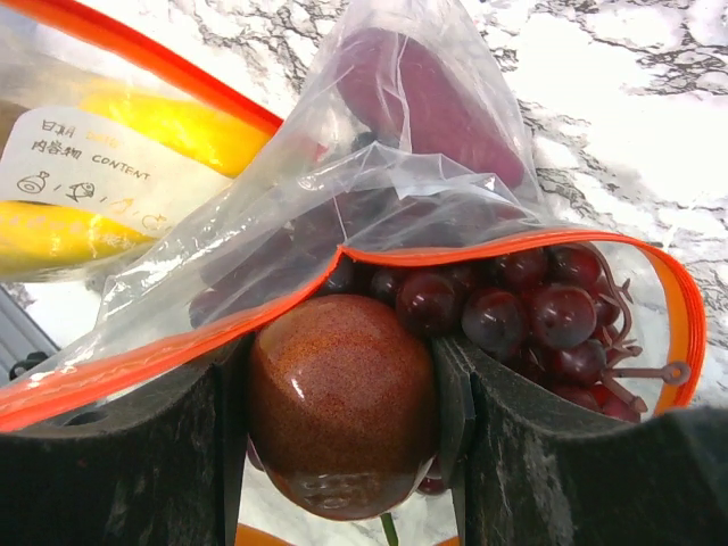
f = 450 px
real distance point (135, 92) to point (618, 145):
8.6 inches
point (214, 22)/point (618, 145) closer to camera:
point (618, 145)
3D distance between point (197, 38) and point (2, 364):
15.0 inches
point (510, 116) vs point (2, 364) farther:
point (2, 364)
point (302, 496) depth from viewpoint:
4.3 inches
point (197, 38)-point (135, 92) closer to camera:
point (135, 92)
